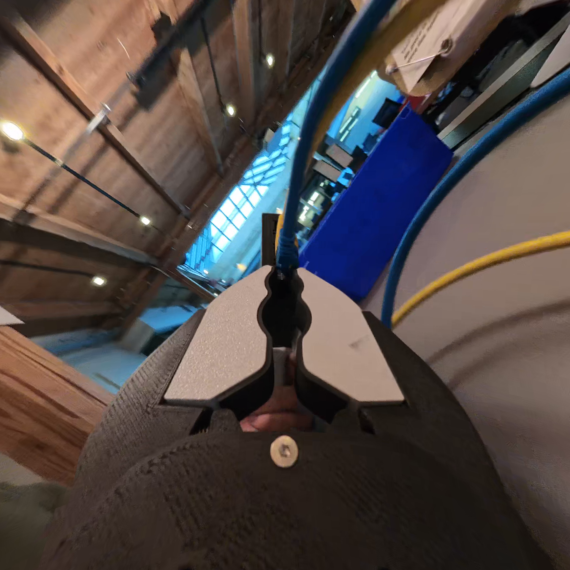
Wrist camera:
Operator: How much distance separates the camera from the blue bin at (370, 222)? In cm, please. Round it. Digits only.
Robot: 32
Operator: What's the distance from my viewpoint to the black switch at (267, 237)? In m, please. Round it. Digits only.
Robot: 0.17
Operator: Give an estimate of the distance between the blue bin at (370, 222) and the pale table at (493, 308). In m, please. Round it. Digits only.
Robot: 0.21
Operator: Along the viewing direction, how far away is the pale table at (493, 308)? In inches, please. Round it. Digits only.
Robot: 5
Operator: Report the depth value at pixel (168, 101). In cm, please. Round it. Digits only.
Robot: 335
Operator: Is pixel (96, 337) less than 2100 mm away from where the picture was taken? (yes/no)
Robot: No
